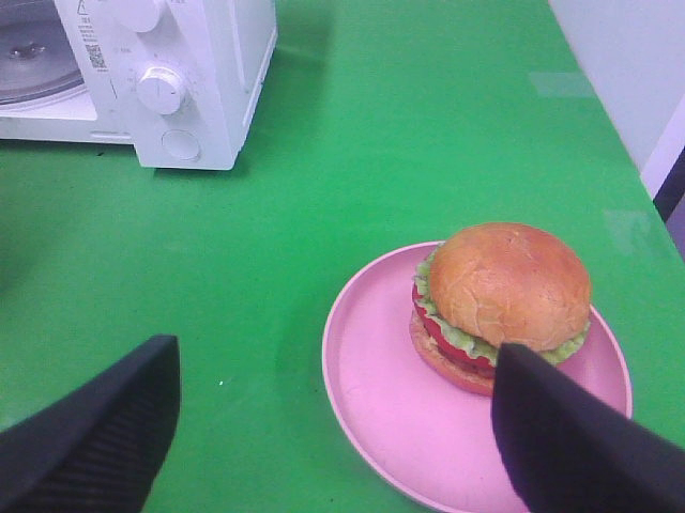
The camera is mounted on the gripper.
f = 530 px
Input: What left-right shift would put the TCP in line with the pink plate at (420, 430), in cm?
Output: 6 cm right to line up with the pink plate.
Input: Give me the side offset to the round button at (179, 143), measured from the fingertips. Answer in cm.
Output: Approximately 14 cm left.
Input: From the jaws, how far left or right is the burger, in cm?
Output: I'd say 11 cm right.
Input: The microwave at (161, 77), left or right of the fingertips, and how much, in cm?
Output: Estimate: 14 cm left.
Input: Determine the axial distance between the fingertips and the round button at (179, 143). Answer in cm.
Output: 40 cm from the fingertips.
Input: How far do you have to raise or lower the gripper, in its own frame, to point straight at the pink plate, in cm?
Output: Around 19 cm down, I think.
